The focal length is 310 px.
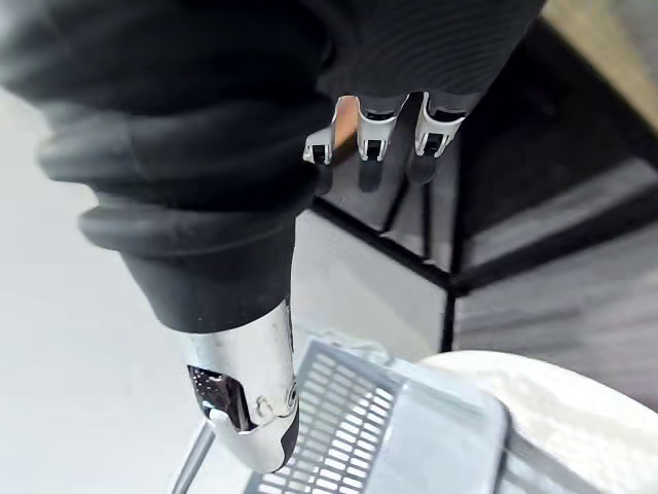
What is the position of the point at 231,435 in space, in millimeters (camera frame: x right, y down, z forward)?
(-24, 48, 84)

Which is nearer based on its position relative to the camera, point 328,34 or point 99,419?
point 328,34

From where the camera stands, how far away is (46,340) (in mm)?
575

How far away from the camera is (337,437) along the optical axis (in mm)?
490

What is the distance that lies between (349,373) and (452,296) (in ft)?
1.937

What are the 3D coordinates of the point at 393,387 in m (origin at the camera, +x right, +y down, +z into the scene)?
(0.116, 0.206, 0.497)

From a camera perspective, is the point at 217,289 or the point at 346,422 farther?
the point at 346,422

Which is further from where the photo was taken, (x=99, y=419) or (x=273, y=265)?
(x=99, y=419)

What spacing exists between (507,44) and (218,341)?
0.317ft

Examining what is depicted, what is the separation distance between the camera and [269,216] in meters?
0.059

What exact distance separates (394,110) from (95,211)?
0.421 ft

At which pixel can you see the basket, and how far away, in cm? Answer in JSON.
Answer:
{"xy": [392, 431], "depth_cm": 47.8}

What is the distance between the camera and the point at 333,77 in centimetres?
6.5

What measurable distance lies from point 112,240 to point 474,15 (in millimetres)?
87

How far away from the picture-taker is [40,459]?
1.716ft

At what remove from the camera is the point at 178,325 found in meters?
0.073

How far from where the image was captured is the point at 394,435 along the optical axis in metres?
0.471

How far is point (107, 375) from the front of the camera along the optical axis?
604 mm
